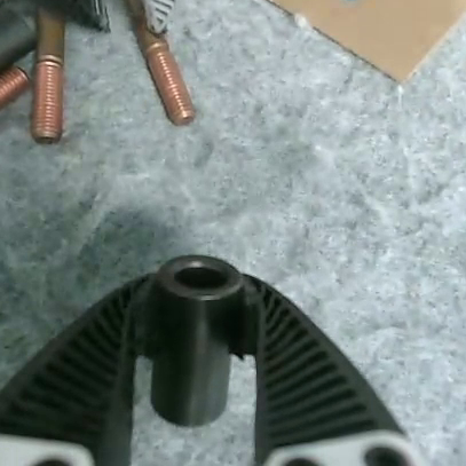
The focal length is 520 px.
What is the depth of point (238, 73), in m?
0.20
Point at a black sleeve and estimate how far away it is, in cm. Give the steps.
Position in the image: (191, 350)
Endpoints: (190, 427), (206, 257)
Apparent size = sqrt((206 - 190)^2 + (427 - 257)^2) = 171 px
Real size: about 3.8 cm
Distance = focal length * real size / apparent size = 520 * 3.8 / 171 = 11.6 cm
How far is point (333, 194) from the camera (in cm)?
18.4
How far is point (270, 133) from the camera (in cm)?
19.0
